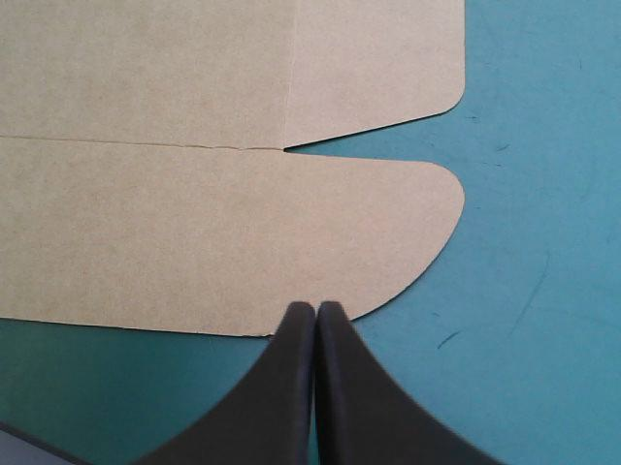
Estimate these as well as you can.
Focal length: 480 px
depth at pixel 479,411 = 21cm.
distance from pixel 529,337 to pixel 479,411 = 4cm.
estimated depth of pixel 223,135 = 26cm.
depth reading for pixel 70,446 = 21cm.
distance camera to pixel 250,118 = 27cm.
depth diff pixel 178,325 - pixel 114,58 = -6cm.
